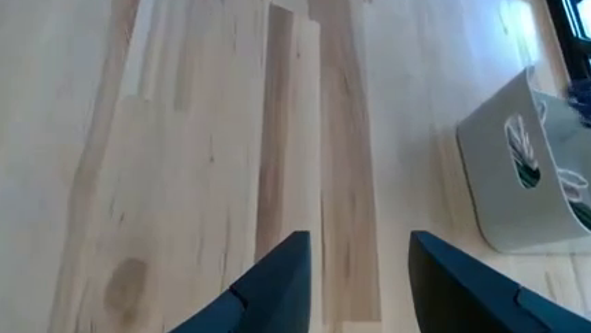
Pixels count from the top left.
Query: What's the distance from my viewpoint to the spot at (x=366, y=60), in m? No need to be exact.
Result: 0.37 meters
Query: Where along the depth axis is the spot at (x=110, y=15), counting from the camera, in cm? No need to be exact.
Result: 28 centimeters
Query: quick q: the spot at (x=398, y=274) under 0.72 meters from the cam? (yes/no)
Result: yes
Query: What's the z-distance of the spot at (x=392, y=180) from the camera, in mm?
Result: 333 millimeters
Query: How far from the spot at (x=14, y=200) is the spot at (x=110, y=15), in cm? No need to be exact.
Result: 13 centimeters
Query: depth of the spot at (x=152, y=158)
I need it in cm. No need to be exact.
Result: 25 centimeters
